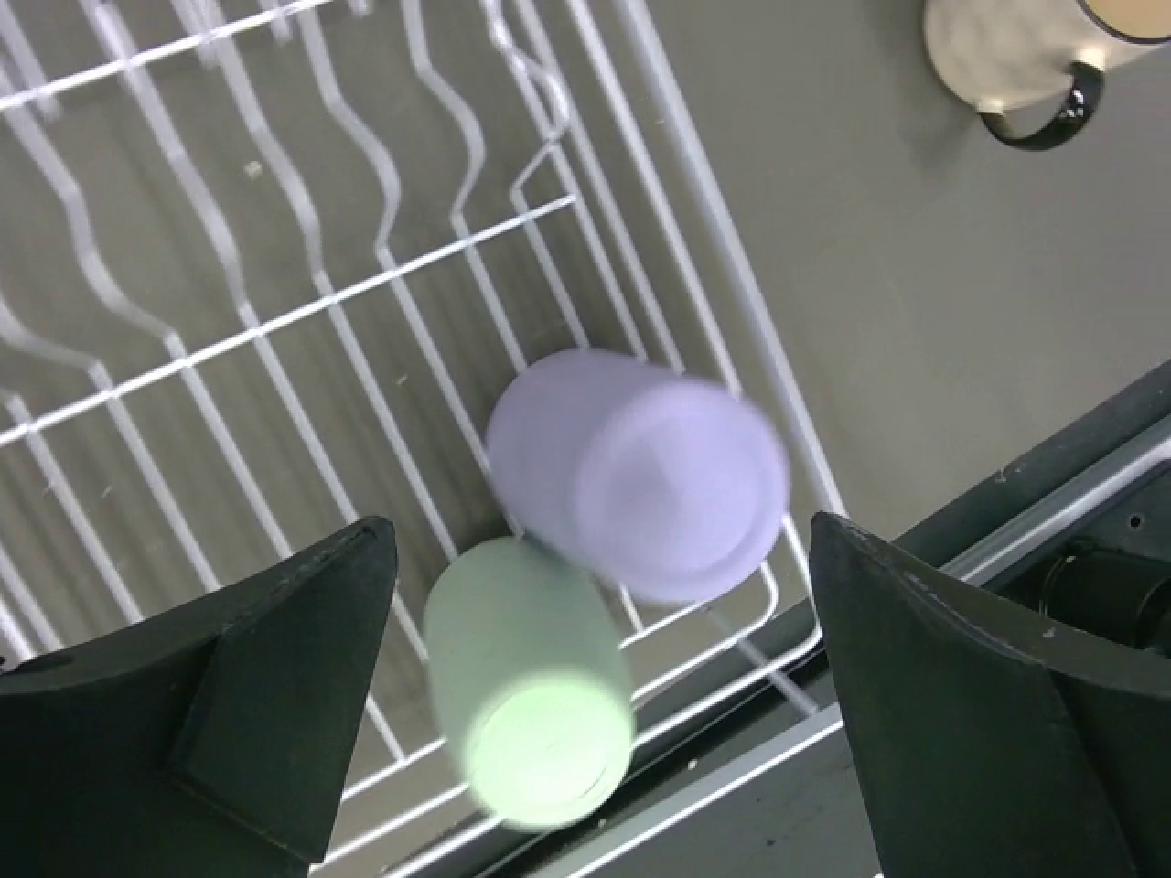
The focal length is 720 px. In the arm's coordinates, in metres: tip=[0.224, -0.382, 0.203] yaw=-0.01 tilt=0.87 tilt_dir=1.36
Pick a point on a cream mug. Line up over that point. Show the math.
Cream mug: pixel (1007, 55)
Going straight down, the gripper lands at: (567, 510)
Offset right in the picture ≈ 0.216 m
Offset up in the picture ≈ 0.187 m
Picture right, in the arm's axes = (cos(yaw), sin(yaw)) = (cos(-0.01), sin(-0.01)) = (1.000, -0.010)
Picture up, in the arm's axes = (-sin(yaw), cos(yaw)) = (0.010, 1.000)
Move = offset right × picture right + offset up × picture up = 0.216 × (1.000, -0.010) + 0.187 × (0.010, 1.000) = (0.218, 0.185) m
Goal = tip + move = (0.224, -0.382) + (0.218, 0.185) = (0.442, -0.197) m
Distance to move = √(0.218² + 0.185²) = 0.286 m
Lined up to begin with (within 0.02 m)? 0.286 ≥ 0.02, so no
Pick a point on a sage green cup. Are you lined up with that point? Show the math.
Sage green cup: pixel (531, 677)
Going straight down, the gripper lands at: (567, 510)
Offset right in the picture ≈ -0.007 m
Offset up in the picture ≈ -0.052 m
Picture right, in the arm's axes = (cos(yaw), sin(yaw)) = (cos(-0.01), sin(-0.01)) = (1.000, -0.010)
Picture up, in the arm's axes = (-sin(yaw), cos(yaw)) = (0.010, 1.000)
Move = offset right × picture right + offset up × picture up = -0.007 × (1.000, -0.010) + (-0.052) × (0.010, 1.000) = (-0.008, -0.052) m
Goal = tip + move = (0.224, -0.382) + (-0.008, -0.052) = (0.216, -0.434) m
Distance to move = √((-0.008)² + (-0.052)²) = 0.053 m
Lined up (within 0.02 m)? 0.053 ≥ 0.02, so no
